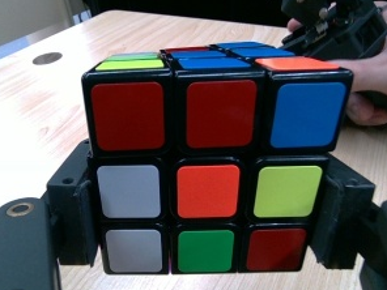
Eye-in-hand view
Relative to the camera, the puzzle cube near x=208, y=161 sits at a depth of 7.5cm.
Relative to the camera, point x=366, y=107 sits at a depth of 26.1cm.
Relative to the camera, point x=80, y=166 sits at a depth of 8.0cm.
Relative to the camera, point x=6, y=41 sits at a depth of 145.8cm.
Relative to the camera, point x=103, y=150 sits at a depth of 7.2cm.
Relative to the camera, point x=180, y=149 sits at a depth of 7.4cm.
